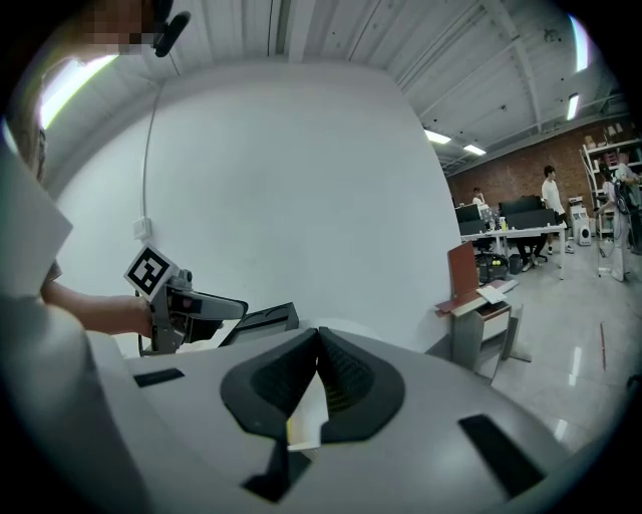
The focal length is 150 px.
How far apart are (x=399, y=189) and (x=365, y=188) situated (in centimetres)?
25.0

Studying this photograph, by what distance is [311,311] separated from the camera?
0.67 m

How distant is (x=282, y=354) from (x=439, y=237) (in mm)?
1214

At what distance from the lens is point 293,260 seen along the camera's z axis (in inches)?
25.94

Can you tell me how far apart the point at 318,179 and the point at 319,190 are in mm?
59

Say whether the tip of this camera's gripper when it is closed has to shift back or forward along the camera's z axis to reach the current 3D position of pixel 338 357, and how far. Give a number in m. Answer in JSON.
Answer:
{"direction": "back", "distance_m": 0.027}

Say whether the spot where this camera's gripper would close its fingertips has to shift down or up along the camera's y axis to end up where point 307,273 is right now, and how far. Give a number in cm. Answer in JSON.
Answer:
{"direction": "down", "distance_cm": 3.4}

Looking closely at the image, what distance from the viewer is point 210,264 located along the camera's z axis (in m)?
0.57

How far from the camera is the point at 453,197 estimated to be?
13.280ft

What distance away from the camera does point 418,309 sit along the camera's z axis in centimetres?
85.3

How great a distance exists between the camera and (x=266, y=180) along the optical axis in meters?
0.63

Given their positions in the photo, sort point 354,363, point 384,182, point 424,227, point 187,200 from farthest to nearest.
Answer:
1. point 424,227
2. point 384,182
3. point 187,200
4. point 354,363

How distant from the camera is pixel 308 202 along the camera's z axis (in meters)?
0.68

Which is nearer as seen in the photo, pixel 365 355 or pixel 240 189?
pixel 365 355

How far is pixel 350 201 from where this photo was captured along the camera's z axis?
0.74 m

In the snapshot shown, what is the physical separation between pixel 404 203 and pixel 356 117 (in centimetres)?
63.5

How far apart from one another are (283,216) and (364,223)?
1.324 ft

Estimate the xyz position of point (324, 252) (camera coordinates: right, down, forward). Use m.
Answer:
(0.008, -0.008, 0.696)

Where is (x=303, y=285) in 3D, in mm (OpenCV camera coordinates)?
(-86, 141, 668)

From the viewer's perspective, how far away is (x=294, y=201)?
665mm

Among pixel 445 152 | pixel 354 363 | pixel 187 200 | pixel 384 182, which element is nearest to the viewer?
pixel 354 363

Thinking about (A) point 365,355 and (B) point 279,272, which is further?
(B) point 279,272

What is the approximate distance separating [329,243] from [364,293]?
12.38 inches

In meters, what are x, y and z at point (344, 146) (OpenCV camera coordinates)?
(0.122, -0.604, 0.738)

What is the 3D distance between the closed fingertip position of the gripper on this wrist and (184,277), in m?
0.25

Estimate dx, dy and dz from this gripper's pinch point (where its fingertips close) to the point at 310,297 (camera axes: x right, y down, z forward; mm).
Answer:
(-49, 145, 568)
